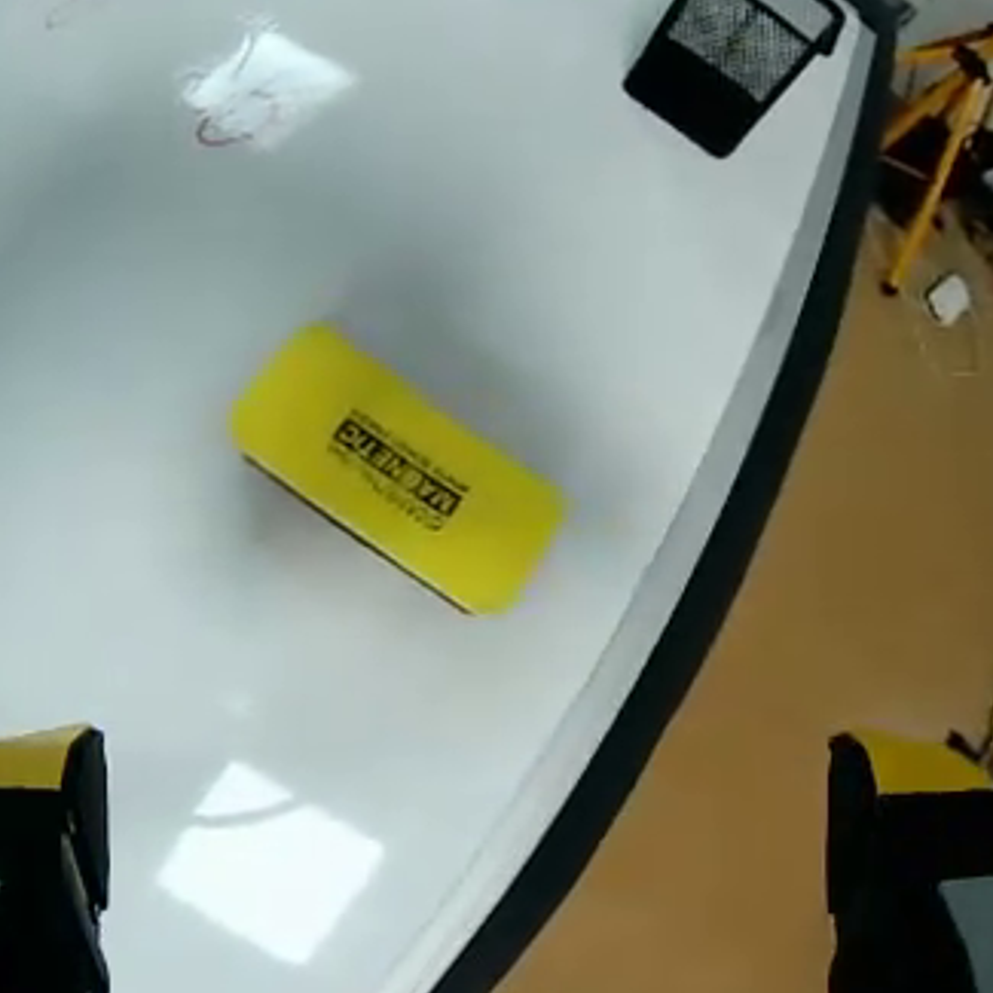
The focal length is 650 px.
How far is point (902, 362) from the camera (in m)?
1.361
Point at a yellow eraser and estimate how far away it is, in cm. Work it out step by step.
Location: (325, 420)
Opposite edges: (261, 372), (534, 569)
Span in the image = sqrt((534 - 261)**2 + (569 - 372)**2) = 337 px
Real span ~ 10.9 cm
Distance = focal length * real span / span in the image = 650 * 10.9 / 337 = 21.0 cm
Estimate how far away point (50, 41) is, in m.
0.241
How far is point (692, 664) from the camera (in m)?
0.242
